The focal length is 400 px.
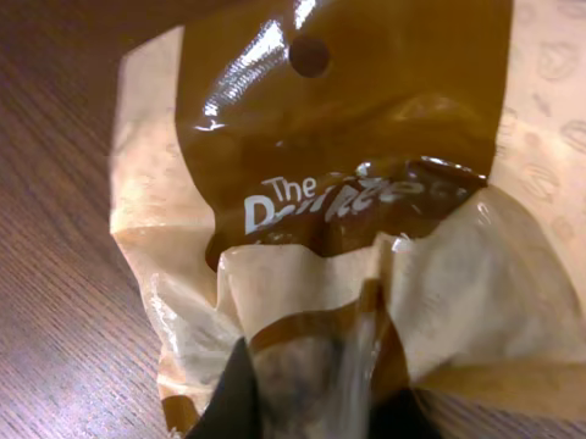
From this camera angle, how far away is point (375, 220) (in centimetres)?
11.7

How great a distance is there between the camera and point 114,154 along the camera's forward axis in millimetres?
145

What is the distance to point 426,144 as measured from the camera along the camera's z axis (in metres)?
0.119

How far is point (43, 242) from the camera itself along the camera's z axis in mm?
152

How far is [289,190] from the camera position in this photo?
126mm

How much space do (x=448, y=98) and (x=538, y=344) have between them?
0.076m

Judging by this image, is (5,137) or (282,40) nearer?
(282,40)

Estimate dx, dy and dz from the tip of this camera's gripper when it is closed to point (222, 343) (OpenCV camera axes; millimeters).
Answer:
(-26, 2, 22)

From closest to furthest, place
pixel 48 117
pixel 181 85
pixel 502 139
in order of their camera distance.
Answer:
pixel 502 139
pixel 181 85
pixel 48 117

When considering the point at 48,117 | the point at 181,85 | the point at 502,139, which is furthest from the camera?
the point at 48,117

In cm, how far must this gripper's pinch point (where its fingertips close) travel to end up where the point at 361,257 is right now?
3.2

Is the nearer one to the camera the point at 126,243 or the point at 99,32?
the point at 126,243

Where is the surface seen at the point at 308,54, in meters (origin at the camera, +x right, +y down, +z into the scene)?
(0.005, -0.053, 0.128)

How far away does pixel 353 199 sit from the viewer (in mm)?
121

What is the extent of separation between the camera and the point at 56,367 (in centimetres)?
14.2

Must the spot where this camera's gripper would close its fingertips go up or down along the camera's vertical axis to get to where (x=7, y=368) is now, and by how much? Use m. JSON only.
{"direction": "down", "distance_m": 0.020}

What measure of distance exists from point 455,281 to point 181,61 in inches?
4.50

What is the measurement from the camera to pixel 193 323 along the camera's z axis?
4.71 inches

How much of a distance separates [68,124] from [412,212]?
13.0 cm

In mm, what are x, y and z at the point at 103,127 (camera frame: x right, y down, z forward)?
(-69, -33, 149)

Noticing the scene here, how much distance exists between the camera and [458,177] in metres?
0.116

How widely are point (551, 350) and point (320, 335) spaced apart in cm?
6.6

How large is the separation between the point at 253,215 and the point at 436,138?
0.062m

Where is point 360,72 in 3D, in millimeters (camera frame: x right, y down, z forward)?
(22, -47, 125)

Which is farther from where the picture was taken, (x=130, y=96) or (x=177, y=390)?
(x=130, y=96)

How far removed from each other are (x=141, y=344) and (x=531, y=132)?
5.41 inches

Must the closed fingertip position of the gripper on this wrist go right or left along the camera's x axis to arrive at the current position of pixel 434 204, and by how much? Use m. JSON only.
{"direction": "right", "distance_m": 0.036}
